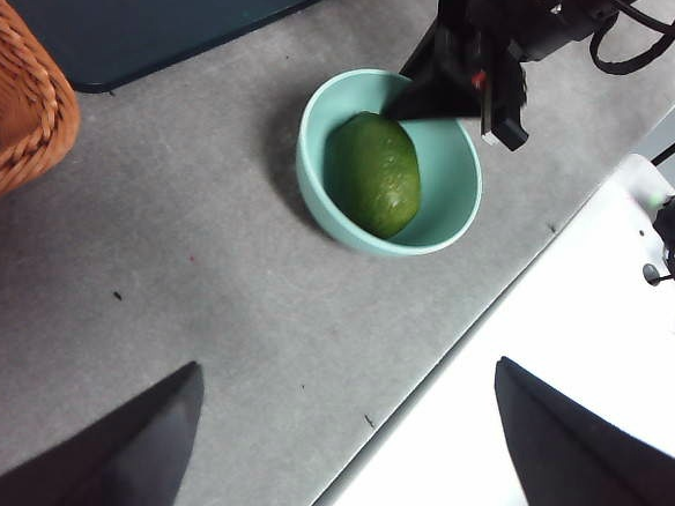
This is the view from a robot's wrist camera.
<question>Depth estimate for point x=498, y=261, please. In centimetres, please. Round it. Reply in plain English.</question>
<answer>Close to 39 cm.</answer>
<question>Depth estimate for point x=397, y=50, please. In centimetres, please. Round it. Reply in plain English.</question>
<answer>Close to 41 cm.</answer>
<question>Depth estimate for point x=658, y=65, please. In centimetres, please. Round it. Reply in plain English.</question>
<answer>Close to 55 cm.</answer>
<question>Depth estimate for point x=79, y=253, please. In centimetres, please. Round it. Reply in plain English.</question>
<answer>Close to 28 cm.</answer>
